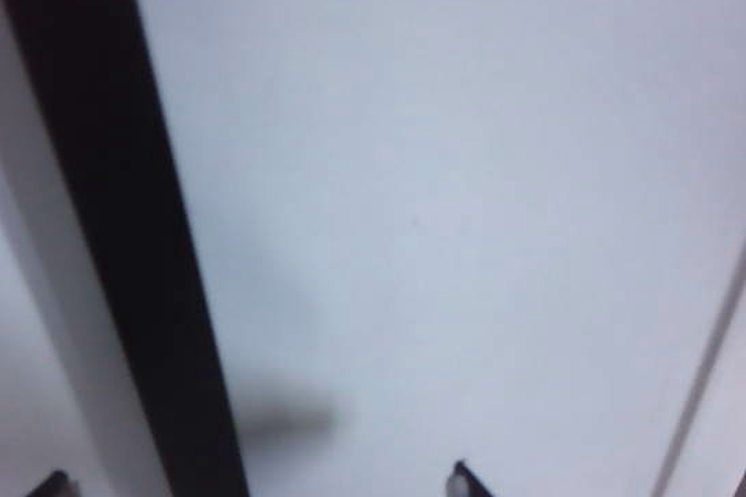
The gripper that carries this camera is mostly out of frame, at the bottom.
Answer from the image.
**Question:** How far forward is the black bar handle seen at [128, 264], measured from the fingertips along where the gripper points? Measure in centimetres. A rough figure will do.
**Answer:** ~2 cm

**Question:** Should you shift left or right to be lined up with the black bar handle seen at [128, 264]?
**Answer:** left

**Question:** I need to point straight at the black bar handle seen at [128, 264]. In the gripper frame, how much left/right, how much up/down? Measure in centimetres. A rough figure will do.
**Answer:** left: 2 cm, up: 3 cm

